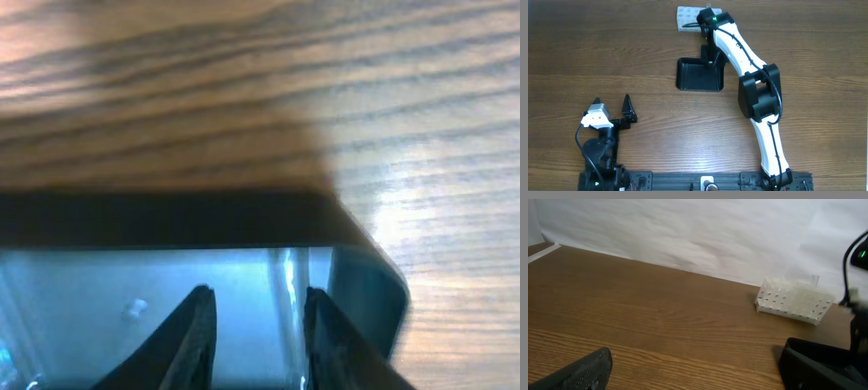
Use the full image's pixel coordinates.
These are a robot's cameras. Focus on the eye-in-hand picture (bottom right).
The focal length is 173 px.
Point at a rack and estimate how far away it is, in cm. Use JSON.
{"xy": [793, 300], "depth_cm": 46.1}
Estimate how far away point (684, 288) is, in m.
0.525
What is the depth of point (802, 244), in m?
0.563
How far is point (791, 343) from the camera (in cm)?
34.1
